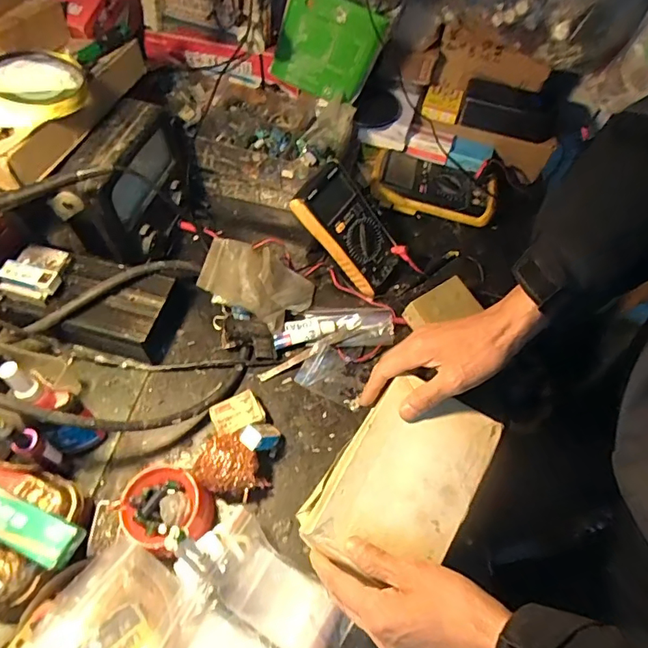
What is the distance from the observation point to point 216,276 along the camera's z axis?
0.567 meters

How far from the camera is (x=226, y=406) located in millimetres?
553

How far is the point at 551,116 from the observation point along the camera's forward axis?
0.731m

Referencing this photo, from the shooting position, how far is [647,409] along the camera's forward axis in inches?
18.12

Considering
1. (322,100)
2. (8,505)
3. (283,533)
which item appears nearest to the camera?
(8,505)

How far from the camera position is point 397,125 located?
2.376 ft

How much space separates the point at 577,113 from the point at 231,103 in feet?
1.896

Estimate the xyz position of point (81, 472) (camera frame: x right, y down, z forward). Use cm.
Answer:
(-26.9, 16.4, 53.4)

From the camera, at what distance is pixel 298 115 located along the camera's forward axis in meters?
0.719

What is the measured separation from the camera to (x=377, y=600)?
376 mm

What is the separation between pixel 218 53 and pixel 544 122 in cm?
51.1

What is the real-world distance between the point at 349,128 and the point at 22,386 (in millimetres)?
524

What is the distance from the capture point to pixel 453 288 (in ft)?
2.053

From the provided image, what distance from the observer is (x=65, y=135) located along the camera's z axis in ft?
1.720

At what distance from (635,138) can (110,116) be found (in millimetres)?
536

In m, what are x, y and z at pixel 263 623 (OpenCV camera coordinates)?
(-0.055, 0.274, 0.440)

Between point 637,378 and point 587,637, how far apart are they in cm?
26.4

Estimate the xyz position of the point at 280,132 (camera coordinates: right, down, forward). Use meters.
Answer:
(-0.062, -0.270, 0.679)

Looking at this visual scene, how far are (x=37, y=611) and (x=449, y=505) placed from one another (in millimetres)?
393

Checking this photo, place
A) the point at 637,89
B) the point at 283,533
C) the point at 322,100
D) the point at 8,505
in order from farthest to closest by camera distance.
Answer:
1. the point at 322,100
2. the point at 637,89
3. the point at 283,533
4. the point at 8,505

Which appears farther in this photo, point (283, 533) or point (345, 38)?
point (345, 38)

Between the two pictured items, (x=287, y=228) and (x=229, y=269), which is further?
(x=287, y=228)
